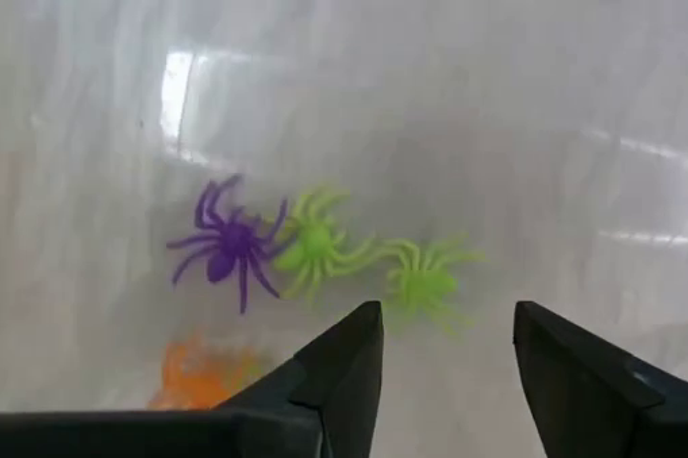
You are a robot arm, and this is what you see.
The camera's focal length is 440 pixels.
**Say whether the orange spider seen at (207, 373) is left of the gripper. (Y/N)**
Y

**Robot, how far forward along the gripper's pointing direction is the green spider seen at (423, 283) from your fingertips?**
About 11 millimetres

